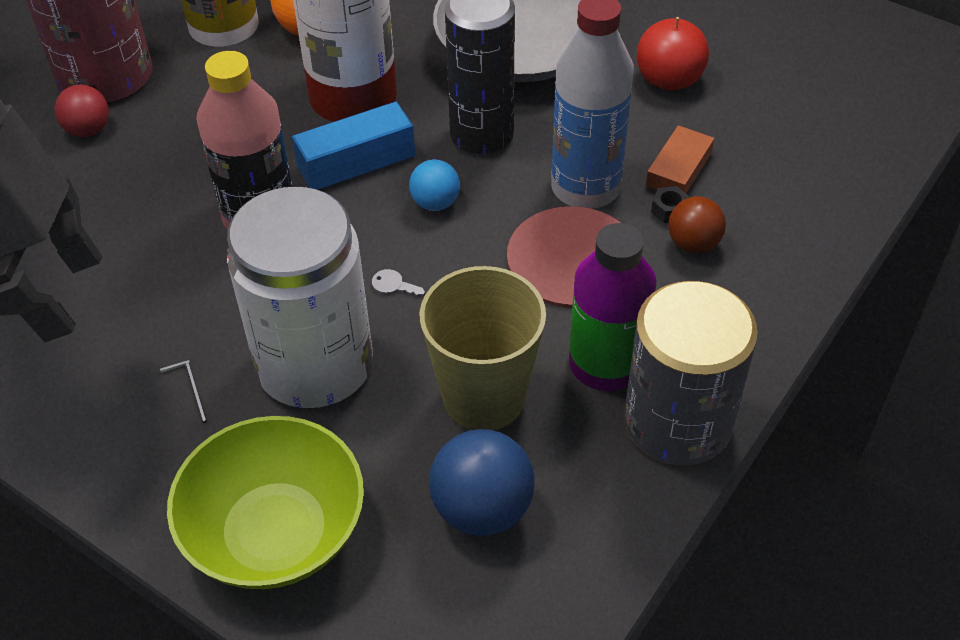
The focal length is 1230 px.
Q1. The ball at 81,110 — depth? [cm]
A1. 100.4

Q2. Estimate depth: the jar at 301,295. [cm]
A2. 76.1

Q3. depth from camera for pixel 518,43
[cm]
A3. 110.0

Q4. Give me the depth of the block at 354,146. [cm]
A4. 97.6

